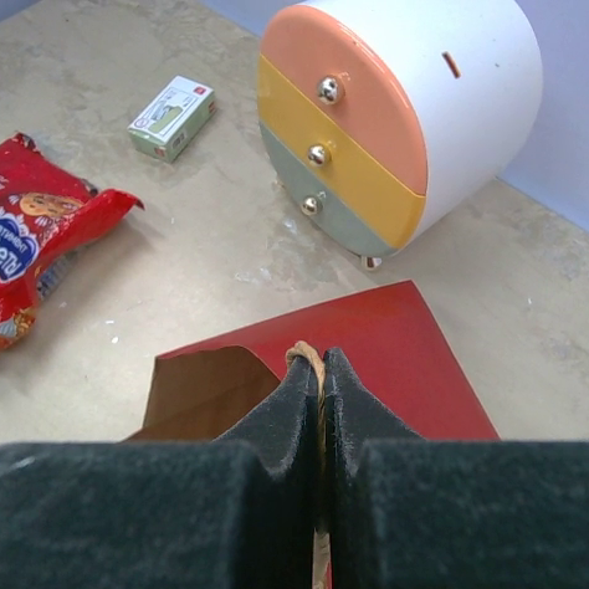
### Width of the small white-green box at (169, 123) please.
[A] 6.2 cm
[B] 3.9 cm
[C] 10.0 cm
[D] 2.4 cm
[A]

